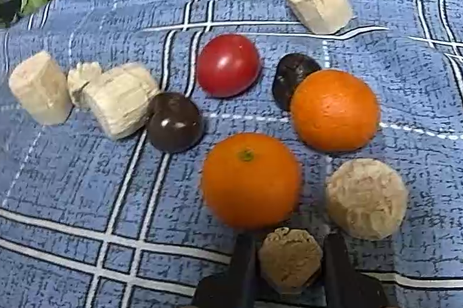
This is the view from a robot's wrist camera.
<question>Point to the tomato, then give the depth in inches.</question>
<answer>(x=228, y=65), 6.5 inches</answer>
